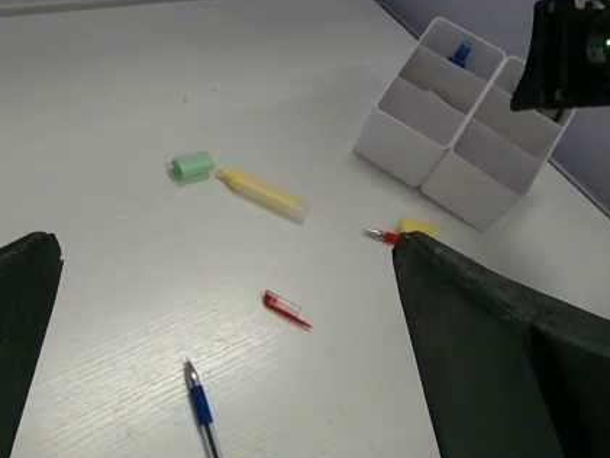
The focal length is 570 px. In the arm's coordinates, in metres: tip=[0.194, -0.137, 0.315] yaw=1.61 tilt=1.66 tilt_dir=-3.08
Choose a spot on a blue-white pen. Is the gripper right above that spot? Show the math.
Blue-white pen: pixel (200, 403)
Spot straight below the gripper: below the image
Offset right in the image ~ 0.050 m
Offset up in the image ~ 0.084 m
Image right, in the arm's axes = (cos(yaw), sin(yaw)) = (cos(1.61), sin(1.61)) = (-0.039, 0.999)
Image up, in the arm's axes = (-sin(yaw), cos(yaw)) = (-0.999, -0.039)
Move = offset right * image right + offset up * image up = 0.050 * (-0.039, 0.999) + 0.084 * (-0.999, -0.039) = (-0.086, 0.047) m
Target = tip + move = (0.194, -0.137) + (-0.086, 0.047) = (0.108, -0.090) m
Distance to move = sqrt((-0.086)**2 + 0.047**2) = 0.098 m
Lined up (within 0.02 m)? 0.098 >= 0.02, so no
